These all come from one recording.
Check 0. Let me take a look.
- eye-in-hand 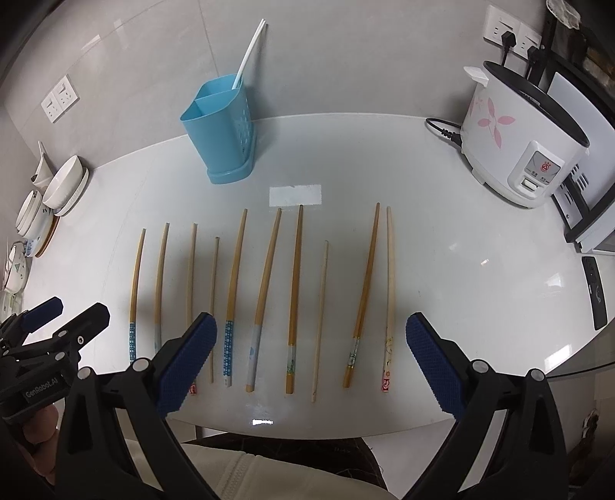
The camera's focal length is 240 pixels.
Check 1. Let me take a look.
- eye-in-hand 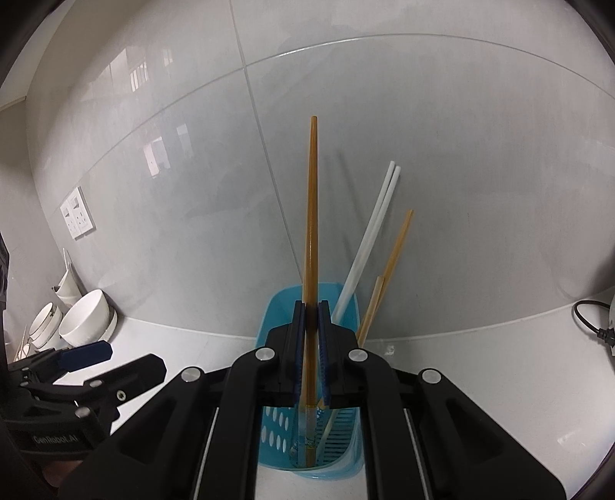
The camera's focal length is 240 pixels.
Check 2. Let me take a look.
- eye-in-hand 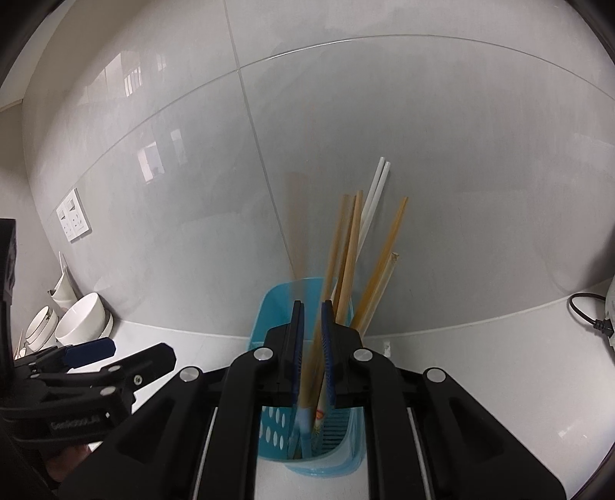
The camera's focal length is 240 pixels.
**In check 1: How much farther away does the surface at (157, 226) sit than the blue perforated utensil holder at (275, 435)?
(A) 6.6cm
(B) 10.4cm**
B

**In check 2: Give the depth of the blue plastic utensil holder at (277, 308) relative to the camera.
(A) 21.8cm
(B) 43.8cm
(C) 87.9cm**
A

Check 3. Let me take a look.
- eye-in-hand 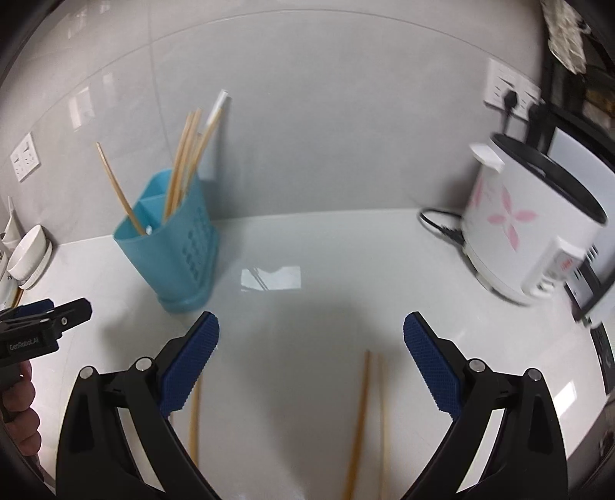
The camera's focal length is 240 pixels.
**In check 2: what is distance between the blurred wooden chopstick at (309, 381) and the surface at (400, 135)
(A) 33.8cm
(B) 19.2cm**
B

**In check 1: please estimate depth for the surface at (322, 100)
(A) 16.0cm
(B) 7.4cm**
A

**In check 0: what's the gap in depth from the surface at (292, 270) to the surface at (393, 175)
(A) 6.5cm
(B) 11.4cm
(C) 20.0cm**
A

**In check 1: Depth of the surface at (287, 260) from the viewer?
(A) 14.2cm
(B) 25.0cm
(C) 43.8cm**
B

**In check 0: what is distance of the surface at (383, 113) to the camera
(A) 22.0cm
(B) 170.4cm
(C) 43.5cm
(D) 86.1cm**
C

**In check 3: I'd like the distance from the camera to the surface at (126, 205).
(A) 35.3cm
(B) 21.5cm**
B

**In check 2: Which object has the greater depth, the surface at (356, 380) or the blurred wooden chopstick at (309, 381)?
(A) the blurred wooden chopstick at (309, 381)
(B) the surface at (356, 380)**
A

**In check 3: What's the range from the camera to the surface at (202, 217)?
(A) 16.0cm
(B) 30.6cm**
B

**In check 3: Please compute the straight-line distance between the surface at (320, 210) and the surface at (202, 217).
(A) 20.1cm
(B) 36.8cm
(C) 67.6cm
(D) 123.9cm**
A

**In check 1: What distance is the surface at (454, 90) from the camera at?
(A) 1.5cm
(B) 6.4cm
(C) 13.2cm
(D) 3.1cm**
C

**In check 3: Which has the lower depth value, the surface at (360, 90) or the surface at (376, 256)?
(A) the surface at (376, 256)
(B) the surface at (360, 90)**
B

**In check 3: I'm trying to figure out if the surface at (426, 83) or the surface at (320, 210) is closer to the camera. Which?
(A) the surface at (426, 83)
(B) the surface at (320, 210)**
A

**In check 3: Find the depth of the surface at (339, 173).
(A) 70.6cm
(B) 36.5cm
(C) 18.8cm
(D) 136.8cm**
B

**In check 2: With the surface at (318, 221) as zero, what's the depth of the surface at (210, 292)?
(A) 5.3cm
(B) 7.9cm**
B

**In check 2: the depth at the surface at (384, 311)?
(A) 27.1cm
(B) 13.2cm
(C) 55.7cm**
A

